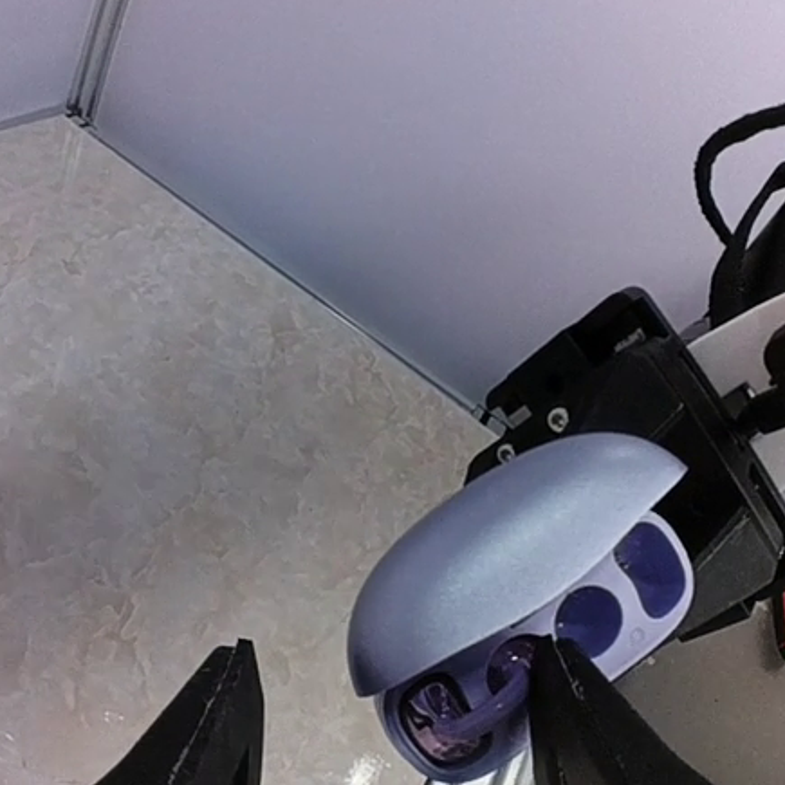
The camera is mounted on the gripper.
left-right and up-down from the tool axis to the lilac charging case at (x=553, y=545)	right 2.1 centimetres; up 2.9 centimetres
